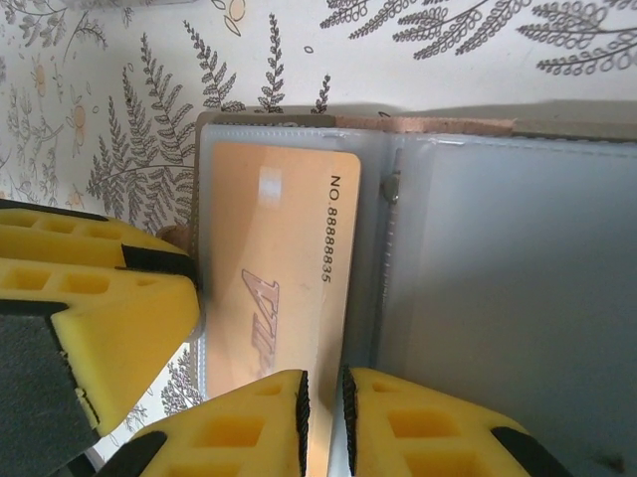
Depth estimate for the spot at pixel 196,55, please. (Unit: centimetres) 13 centimetres
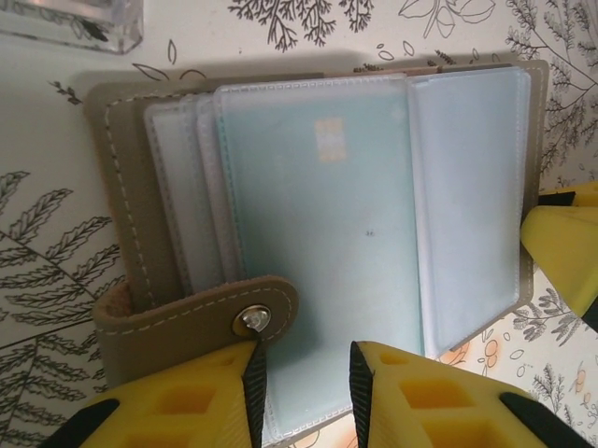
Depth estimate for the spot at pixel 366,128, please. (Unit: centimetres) 10 centimetres
